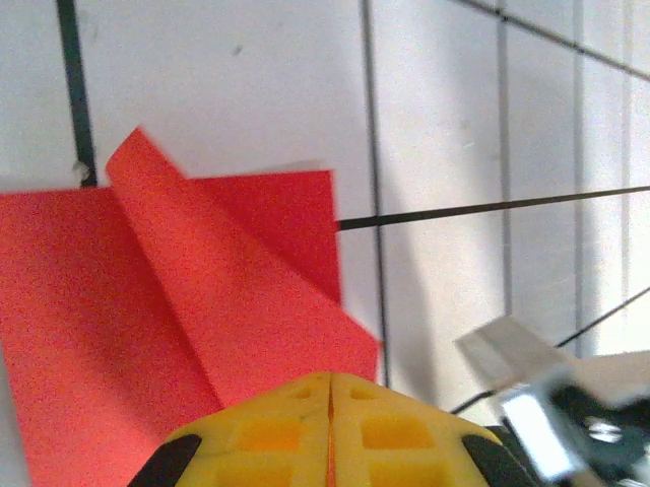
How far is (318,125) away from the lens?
0.141 m

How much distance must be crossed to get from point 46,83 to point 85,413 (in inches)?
3.20

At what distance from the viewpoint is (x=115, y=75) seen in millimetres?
102

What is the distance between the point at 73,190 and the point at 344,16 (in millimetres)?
110

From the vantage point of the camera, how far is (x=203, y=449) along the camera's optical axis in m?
0.061

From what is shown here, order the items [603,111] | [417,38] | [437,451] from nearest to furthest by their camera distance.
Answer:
[437,451] < [417,38] < [603,111]

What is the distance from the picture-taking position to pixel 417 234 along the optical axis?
0.580 ft

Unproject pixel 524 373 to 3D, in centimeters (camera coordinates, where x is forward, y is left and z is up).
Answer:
(12.0, -6.1, -3.9)

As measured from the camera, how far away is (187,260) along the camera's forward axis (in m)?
0.113

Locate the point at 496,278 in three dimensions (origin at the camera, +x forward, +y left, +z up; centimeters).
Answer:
(21.9, -9.4, -1.8)

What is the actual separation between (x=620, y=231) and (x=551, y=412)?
0.297m

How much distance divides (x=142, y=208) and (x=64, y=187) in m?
0.018

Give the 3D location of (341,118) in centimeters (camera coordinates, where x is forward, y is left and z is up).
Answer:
(14.7, -0.7, 4.7)

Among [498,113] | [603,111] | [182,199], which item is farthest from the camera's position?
[603,111]

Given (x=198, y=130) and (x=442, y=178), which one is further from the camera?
(x=442, y=178)

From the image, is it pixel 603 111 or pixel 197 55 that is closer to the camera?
pixel 197 55

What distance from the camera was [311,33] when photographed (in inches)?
5.41

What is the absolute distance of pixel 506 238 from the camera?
0.224 meters

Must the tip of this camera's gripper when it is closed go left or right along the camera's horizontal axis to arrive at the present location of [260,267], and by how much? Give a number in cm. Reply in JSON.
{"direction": "left", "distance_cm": 2.1}

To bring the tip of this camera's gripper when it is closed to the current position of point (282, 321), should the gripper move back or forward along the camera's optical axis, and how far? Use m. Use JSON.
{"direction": "forward", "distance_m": 0.039}

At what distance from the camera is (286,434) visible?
0.237 feet

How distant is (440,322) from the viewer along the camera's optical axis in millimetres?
190

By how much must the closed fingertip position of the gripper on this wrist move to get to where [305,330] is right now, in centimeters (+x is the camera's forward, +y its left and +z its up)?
(4.5, 0.8, 0.5)

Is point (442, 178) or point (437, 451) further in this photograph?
point (442, 178)

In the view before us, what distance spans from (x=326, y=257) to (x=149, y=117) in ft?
0.235

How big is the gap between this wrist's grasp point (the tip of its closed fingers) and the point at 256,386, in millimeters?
44

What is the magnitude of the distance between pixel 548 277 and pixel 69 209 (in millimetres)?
264
